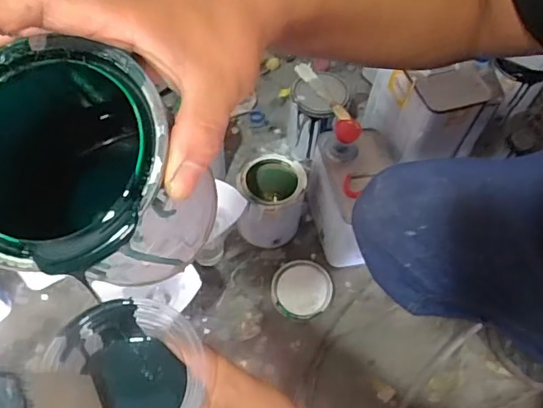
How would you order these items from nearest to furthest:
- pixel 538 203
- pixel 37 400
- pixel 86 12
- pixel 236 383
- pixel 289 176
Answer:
pixel 86 12, pixel 37 400, pixel 236 383, pixel 538 203, pixel 289 176

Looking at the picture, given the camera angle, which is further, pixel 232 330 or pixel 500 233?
pixel 232 330

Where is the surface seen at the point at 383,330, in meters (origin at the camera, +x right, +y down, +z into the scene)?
(0.178, 0.201, 0.821)

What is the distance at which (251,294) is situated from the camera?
0.84m

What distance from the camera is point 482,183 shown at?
22.13 inches

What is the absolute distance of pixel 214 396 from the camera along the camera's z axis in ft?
0.99

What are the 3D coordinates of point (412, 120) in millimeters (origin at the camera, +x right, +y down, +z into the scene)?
(233, -138, 851)

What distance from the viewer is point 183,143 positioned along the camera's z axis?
221 millimetres

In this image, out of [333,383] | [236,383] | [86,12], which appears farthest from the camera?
[333,383]

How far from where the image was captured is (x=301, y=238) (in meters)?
0.89

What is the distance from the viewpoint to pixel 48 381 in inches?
11.18

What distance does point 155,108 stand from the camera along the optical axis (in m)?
0.23

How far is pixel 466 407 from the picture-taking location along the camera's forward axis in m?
0.77

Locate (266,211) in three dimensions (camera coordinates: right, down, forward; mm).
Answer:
(-7, 12, 787)

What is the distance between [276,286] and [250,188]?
16.6 centimetres

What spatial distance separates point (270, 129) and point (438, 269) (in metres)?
0.58

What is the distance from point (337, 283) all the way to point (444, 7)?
22.93 inches

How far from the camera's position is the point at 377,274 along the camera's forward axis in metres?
0.64

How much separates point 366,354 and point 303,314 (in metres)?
0.11

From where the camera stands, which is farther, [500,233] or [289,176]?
[289,176]

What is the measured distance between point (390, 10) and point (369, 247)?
0.35 meters

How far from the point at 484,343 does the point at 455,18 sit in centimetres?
61.2

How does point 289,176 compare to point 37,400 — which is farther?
point 289,176
